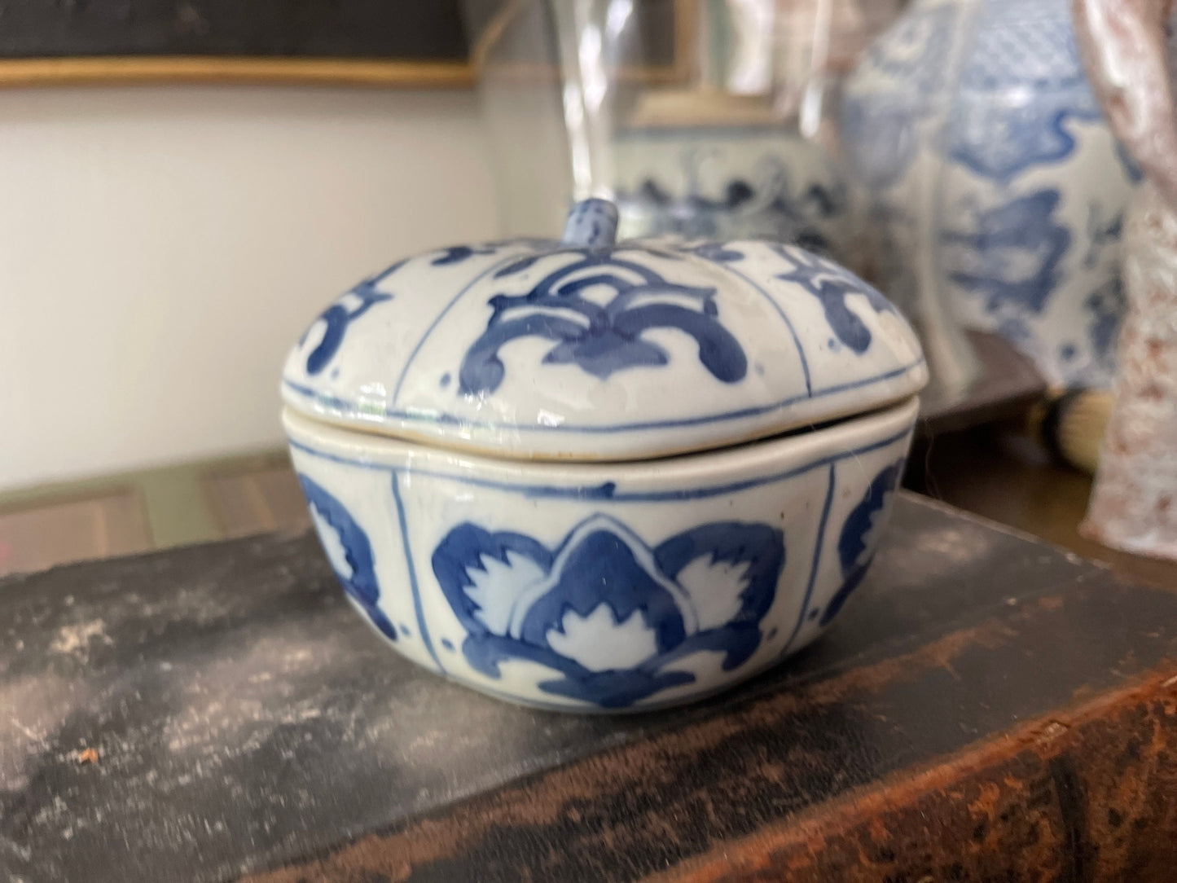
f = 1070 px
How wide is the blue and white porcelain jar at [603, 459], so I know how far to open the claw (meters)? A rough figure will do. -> Best guess: 0.11 m.
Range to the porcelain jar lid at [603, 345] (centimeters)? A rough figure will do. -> The camera is 18 cm from the porcelain jar lid at [603, 345].
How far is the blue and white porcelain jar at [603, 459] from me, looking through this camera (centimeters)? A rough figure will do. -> Estimated at 18 cm.
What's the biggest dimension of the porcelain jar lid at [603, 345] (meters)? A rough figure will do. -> It's 0.11 m long.
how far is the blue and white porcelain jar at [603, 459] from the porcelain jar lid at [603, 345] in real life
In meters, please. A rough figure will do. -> Just about 0.02 m.
